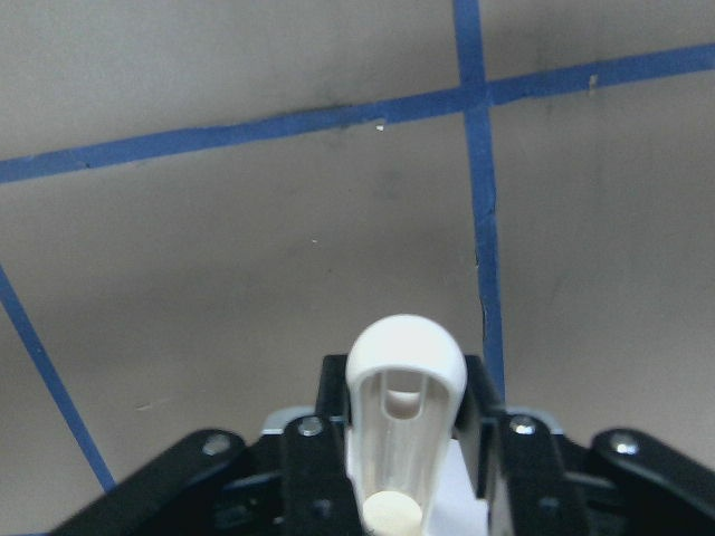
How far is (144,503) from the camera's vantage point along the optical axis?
84mm

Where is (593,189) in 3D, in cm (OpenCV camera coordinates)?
(9.9, -3.3, 22.0)

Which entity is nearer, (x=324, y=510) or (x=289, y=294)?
(x=324, y=510)

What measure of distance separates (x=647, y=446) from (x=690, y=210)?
16.2 cm

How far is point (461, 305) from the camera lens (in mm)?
246

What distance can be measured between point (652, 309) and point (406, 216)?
0.128 meters

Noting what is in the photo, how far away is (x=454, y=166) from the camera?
0.217 metres

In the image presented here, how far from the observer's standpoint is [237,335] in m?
0.255

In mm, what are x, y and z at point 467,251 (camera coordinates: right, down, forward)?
(47, -7, 233)

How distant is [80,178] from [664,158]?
24.7cm

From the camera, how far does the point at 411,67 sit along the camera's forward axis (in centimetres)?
20.1

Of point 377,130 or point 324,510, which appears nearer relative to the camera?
point 324,510

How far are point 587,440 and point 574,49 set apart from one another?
20.0cm

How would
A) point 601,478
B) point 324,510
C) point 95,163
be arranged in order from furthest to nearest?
1. point 95,163
2. point 601,478
3. point 324,510

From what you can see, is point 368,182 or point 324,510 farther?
point 368,182

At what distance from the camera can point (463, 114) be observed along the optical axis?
8.18 inches

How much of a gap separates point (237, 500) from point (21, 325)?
0.213m

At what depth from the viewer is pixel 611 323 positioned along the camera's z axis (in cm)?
24.9

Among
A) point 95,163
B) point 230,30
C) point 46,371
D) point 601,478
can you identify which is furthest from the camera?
point 46,371

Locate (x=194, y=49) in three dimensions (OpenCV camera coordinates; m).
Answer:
(-0.065, -0.084, 0.200)

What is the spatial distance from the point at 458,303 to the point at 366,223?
0.059 m

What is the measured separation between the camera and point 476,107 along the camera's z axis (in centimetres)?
20.7

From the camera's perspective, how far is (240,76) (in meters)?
0.204
